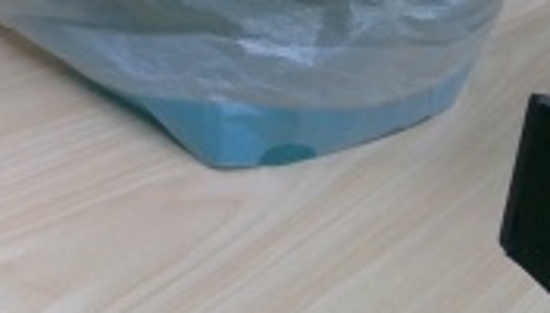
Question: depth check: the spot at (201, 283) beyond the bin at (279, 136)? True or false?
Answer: False.

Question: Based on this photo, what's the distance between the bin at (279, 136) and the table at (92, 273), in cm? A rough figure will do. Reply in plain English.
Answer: Straight-line distance, the bin at (279, 136) to the table at (92, 273): 10 centimeters.

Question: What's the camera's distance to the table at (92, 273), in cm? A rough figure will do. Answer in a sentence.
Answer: The camera sees the table at (92, 273) at a depth of 22 centimeters.

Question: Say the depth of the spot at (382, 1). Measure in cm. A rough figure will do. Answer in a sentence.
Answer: From the viewpoint of this photo, the spot at (382, 1) is 28 centimeters away.

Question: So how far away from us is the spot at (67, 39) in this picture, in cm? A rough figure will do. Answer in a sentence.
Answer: Along the camera's viewing axis, the spot at (67, 39) is 29 centimeters out.

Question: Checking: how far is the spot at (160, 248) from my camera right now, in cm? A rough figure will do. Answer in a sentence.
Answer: From the lens, the spot at (160, 248) is about 24 centimeters away.

